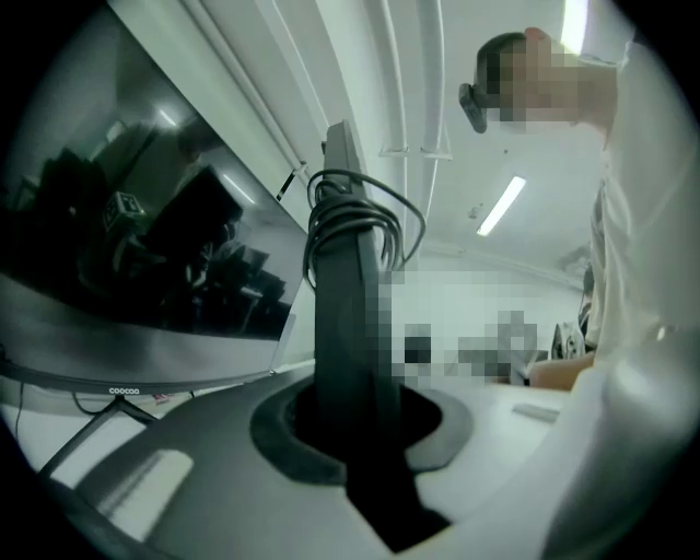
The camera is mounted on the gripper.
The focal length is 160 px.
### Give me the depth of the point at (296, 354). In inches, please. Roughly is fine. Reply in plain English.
The camera depth at the point at (296, 354) is 48 in.

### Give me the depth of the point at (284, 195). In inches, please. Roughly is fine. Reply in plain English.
The camera depth at the point at (284, 195) is 33 in.

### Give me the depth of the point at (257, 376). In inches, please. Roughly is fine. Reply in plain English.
The camera depth at the point at (257, 376) is 13 in.

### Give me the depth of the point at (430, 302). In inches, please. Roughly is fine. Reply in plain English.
The camera depth at the point at (430, 302) is 117 in.

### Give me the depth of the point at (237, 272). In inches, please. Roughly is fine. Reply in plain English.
The camera depth at the point at (237, 272) is 10 in.

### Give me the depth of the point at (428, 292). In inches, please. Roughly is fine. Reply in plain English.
The camera depth at the point at (428, 292) is 121 in.

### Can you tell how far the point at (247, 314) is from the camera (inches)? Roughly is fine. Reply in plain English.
The point at (247, 314) appears at a camera distance of 11 in.

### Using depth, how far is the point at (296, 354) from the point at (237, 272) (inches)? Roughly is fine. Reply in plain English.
Straight-line distance, the point at (296, 354) to the point at (237, 272): 46 in.

